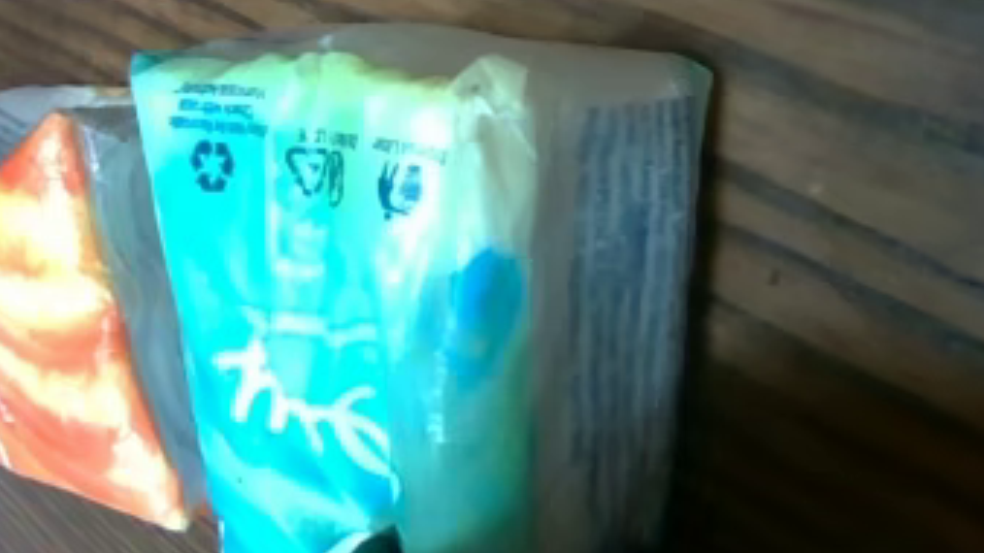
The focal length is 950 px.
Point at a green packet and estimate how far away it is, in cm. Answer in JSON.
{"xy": [423, 178], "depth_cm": 7.0}
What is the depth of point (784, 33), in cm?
8.0
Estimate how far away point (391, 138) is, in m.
0.072
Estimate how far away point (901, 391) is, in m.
0.081
